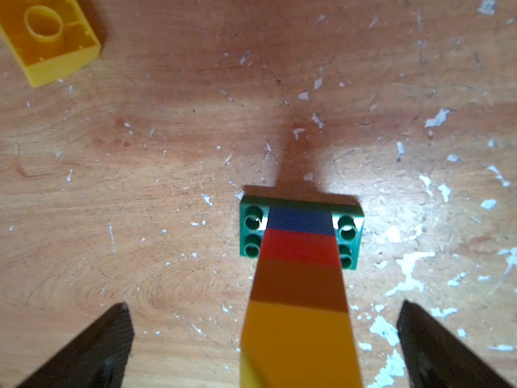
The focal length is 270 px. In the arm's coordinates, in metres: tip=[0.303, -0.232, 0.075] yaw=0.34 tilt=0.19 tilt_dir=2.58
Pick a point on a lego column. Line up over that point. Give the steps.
Lego column: pixel (299, 284)
Where the gripper would land: (261, 315)
Offset right in the picture ≈ 0.013 m
Offset up in the picture ≈ 0.010 m
Picture right, in the arm's axes = (cos(yaw), sin(yaw)) = (cos(0.34), sin(0.34)) = (0.943, 0.333)
Picture up, in the arm's axes = (-sin(yaw), cos(yaw)) = (-0.333, 0.943)
Move = offset right × picture right + offset up × picture up = 0.013 × (0.943, 0.333) + 0.010 × (-0.333, 0.943) = (0.009, 0.014) m
New position = tip + move = (0.303, -0.232) + (0.009, 0.014) = (0.312, -0.218) m
Length of the move = √(0.009² + 0.014²) = 0.017 m
Lined up before moving (within 0.02 m)? 0.017 < 0.02, so yes
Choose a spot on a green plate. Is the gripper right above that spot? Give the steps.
Green plate: pixel (251, 228)
Where the gripper would land: (261, 315)
Offset right in the picture ≈ -0.011 m
Offset up in the picture ≈ 0.002 m
Picture right, in the arm's axes = (cos(yaw), sin(yaw)) = (cos(0.34), sin(0.34)) = (0.943, 0.333)
Picture up, in the arm's axes = (-sin(yaw), cos(yaw)) = (-0.333, 0.943)
Move = offset right × picture right + offset up × picture up = -0.011 × (0.943, 0.333) + 0.002 × (-0.333, 0.943) = (-0.011, -0.002) m
New position = tip + move = (0.303, -0.232) + (-0.011, -0.002) = (0.292, -0.234) m
Length of the move = √((-0.011)² + (-0.002)²) = 0.011 m
Lined up (within 0.02 m)? 0.011 < 0.02, so yes
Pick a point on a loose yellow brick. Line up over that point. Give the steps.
Loose yellow brick: pixel (39, 28)
Where the gripper would land: (261, 315)
Offset right in the picture ≈ -0.104 m
Offset up in the picture ≈ 0.093 m
Picture right, in the arm's axes = (cos(yaw), sin(yaw)) = (cos(0.34), sin(0.34)) = (0.943, 0.333)
Picture up, in the arm's axes = (-sin(yaw), cos(yaw)) = (-0.333, 0.943)
Move = offset right × picture right + offset up × picture up = -0.104 × (0.943, 0.333) + 0.093 × (-0.333, 0.943) = (-0.129, 0.053) m
New position = tip + move = (0.303, -0.232) + (-0.129, 0.053) = (0.174, -0.179) m
Length of the move = √((-0.129)² + 0.053²) = 0.139 m
Lined up before moving (within 0.02 m)? 0.139 ≥ 0.02, so no
